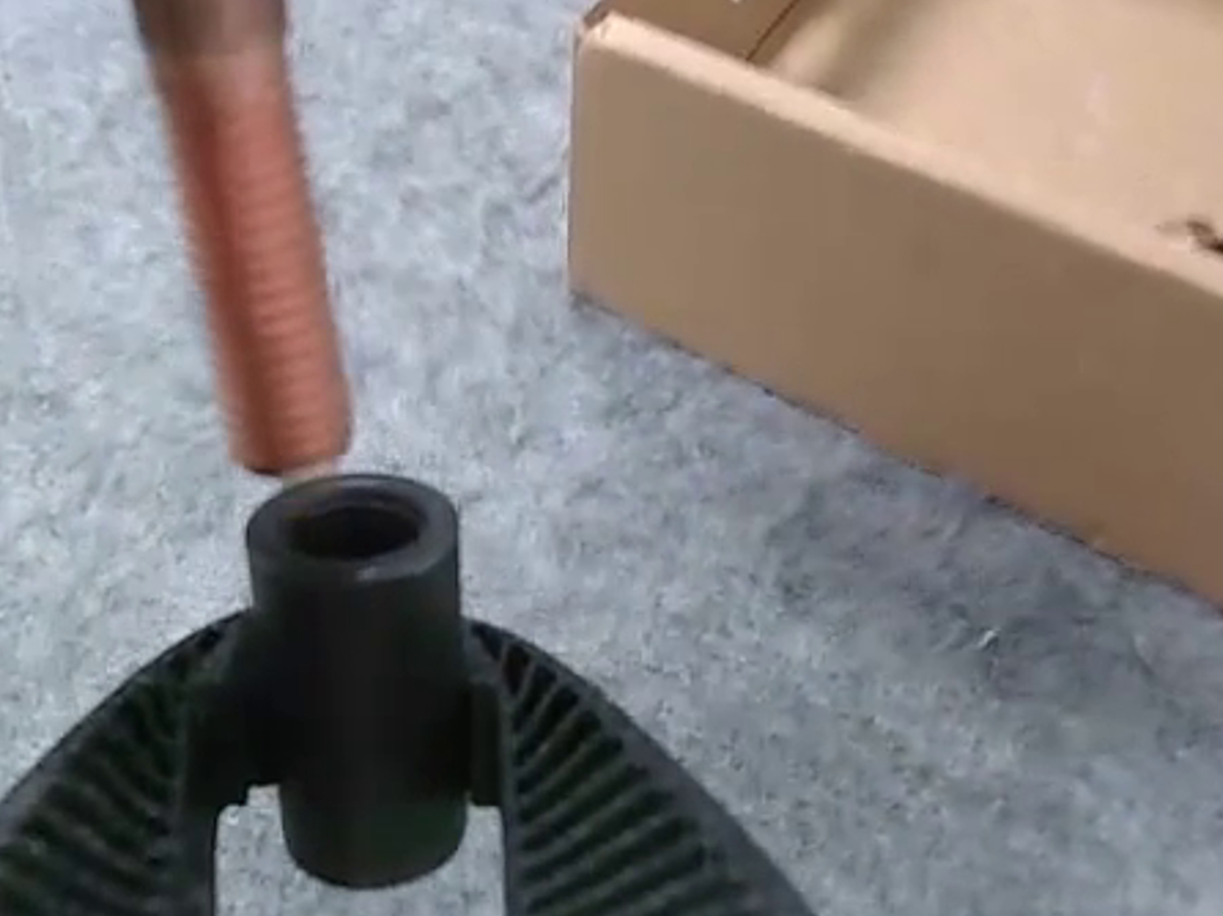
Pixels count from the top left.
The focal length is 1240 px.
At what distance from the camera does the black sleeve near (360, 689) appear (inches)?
4.5

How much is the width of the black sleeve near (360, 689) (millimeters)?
24

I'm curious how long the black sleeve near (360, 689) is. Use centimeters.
4.1

